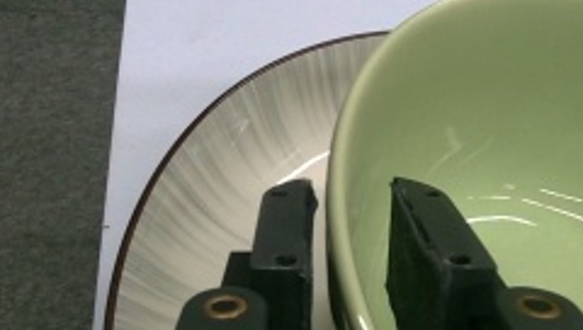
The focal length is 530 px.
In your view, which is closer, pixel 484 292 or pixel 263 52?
pixel 484 292

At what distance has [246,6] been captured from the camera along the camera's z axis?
21.1 centimetres

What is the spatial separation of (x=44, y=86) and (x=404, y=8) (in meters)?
0.868

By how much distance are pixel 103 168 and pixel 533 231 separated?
0.800 m

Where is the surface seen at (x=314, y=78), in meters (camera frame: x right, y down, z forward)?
(0.007, -0.025, 0.157)

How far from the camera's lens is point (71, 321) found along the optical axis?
71.4 centimetres

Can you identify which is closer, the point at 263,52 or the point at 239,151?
the point at 239,151

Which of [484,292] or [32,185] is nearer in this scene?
[484,292]

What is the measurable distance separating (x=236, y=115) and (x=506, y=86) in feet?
0.224

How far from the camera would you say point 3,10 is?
1035 mm

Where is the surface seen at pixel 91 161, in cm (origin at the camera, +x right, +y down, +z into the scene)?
(-32.6, -0.5, 86.2)

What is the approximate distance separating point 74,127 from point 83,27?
0.808 ft

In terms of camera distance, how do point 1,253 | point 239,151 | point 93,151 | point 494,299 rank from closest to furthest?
point 494,299 < point 239,151 < point 1,253 < point 93,151

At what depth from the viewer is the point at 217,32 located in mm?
201

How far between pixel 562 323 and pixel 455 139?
0.074m

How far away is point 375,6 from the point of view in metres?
0.221

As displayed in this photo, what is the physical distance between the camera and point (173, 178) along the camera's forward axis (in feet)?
0.419

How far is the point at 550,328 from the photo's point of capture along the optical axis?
0.202 feet

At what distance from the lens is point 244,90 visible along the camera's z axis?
0.475 ft

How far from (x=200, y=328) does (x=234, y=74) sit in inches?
5.37

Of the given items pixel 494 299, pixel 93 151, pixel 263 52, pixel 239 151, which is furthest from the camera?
pixel 93 151

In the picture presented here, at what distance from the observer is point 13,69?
0.954 metres

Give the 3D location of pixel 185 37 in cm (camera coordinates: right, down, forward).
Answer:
(-3.9, -4.7, 19.8)
